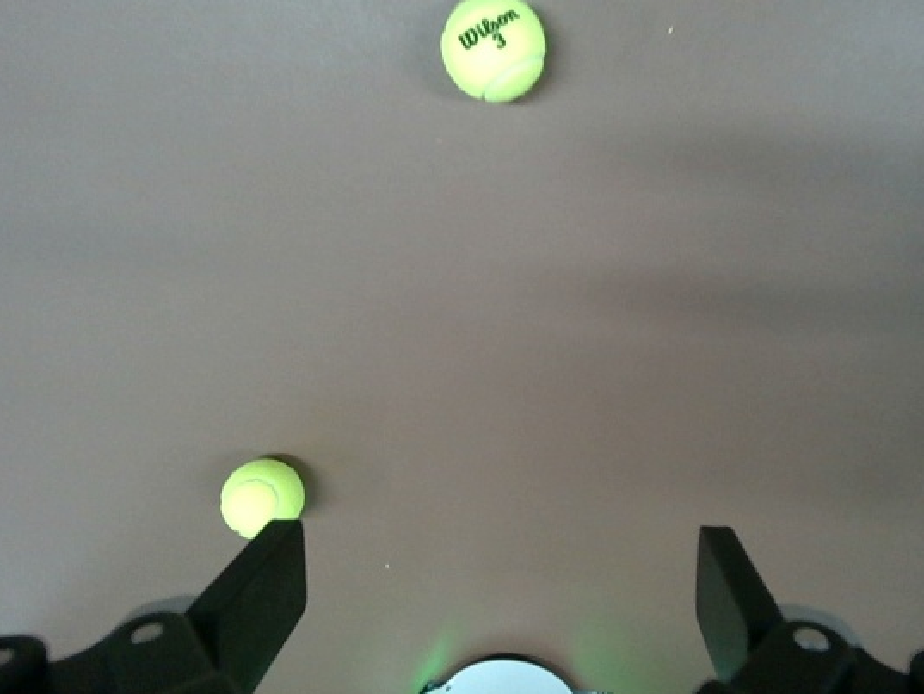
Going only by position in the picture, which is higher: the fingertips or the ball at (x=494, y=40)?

the ball at (x=494, y=40)

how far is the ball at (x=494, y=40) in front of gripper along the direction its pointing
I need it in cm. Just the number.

27.3

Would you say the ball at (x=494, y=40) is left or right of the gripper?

left

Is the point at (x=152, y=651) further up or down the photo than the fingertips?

down

